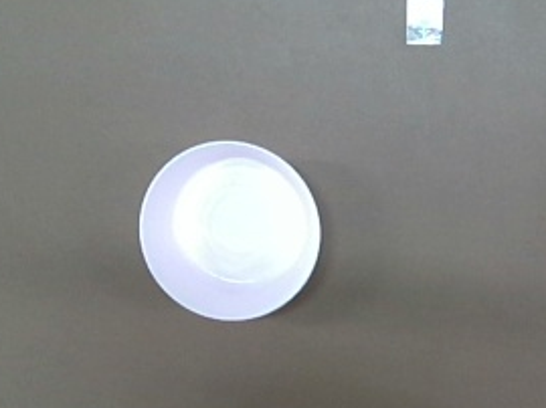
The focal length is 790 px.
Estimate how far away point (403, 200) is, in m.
0.555
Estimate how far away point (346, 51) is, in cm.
52.9
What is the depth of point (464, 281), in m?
0.570
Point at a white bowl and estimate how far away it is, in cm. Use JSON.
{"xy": [229, 229], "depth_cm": 55.6}
